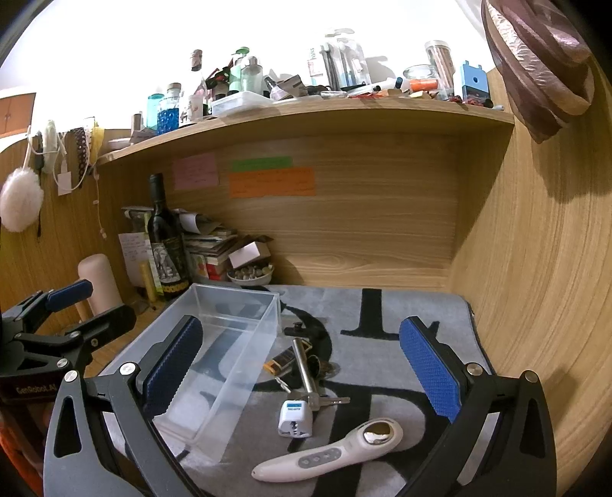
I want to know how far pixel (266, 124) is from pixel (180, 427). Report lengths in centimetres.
The distance is about 42.2 centimetres.
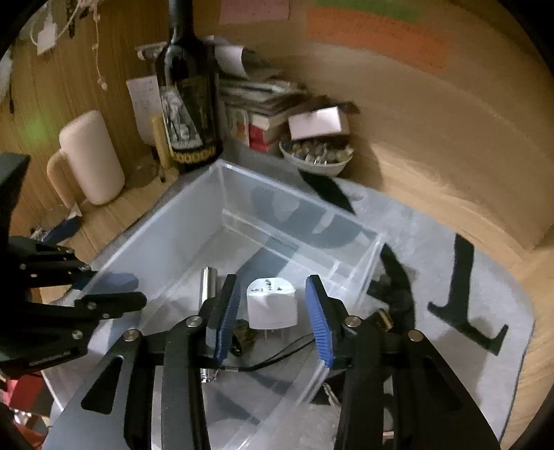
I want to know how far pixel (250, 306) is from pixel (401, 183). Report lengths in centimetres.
The distance is about 30.9 centimetres.
